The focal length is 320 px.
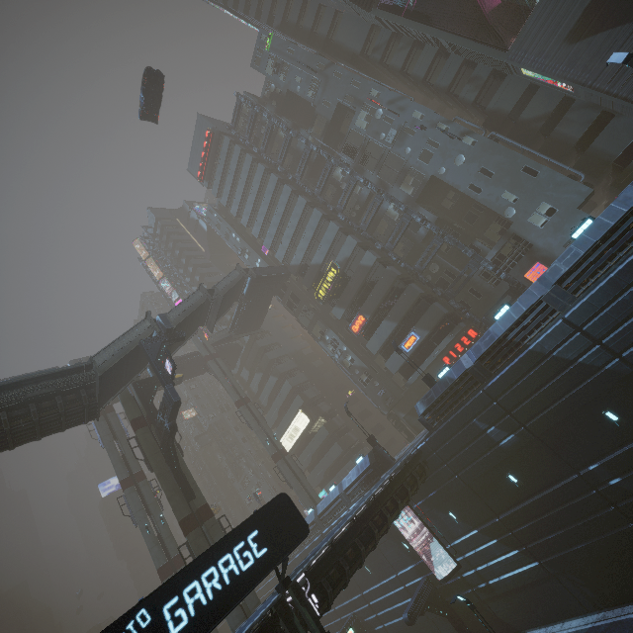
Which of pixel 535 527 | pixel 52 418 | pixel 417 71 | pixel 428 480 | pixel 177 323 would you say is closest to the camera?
pixel 535 527

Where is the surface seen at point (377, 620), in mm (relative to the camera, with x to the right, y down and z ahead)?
(5585, 27927, 29062)

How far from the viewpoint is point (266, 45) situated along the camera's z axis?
42.1 meters

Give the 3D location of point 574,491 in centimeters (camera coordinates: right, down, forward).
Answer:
(1393, 944, 1711)

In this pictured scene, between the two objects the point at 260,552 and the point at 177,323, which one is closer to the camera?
the point at 260,552

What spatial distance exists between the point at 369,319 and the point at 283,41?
122 ft

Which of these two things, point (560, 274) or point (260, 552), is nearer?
point (260, 552)

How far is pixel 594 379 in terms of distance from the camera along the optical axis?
15.7 m

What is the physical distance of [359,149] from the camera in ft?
117

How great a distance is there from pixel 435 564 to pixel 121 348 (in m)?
29.1

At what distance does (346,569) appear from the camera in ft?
50.0

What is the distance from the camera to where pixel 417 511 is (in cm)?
2405

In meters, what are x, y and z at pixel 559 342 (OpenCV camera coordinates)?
(12.60, 1.36, 16.42)

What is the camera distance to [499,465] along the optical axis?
19.7 m

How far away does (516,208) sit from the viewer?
2709 centimetres

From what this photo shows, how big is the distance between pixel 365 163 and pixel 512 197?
1594cm

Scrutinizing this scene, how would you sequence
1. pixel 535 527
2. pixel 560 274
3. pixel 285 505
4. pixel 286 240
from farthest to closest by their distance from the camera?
pixel 286 240, pixel 535 527, pixel 560 274, pixel 285 505

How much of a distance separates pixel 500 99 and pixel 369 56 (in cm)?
1577

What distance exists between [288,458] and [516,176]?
129ft

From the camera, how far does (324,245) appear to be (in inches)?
1489

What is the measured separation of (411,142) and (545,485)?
101 ft

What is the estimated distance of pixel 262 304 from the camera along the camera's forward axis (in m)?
45.3

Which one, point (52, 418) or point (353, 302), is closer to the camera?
point (52, 418)
